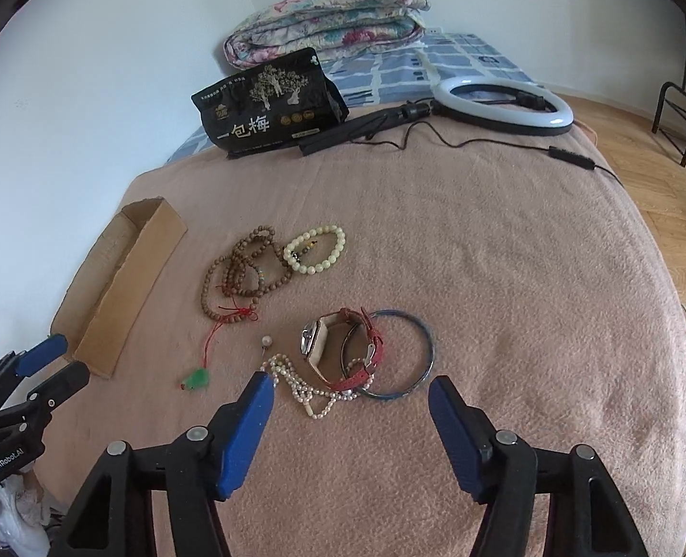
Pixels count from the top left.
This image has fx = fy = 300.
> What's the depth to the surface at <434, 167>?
32.6 centimeters
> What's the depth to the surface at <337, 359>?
22.0 centimeters
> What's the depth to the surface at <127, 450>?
5.6 centimeters
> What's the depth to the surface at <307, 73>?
34.6 centimeters
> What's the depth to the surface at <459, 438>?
7.5 centimeters
